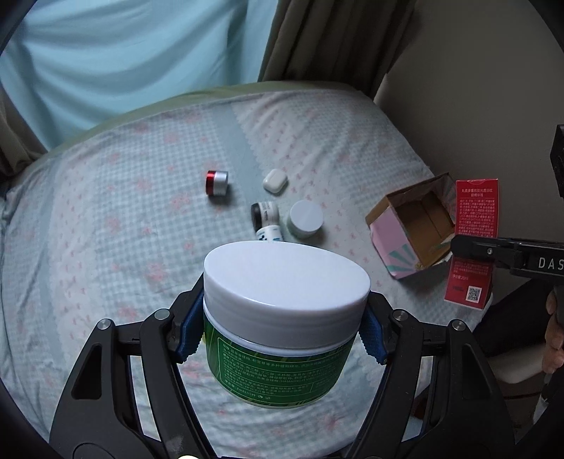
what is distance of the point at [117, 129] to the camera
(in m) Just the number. 0.472
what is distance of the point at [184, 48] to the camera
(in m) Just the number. 0.594
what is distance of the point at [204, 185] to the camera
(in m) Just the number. 0.453
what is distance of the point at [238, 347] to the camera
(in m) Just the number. 0.066
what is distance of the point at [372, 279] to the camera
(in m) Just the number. 0.423
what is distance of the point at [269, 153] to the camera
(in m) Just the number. 0.525
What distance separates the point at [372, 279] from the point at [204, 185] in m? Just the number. 0.418
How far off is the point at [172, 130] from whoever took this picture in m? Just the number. 0.508
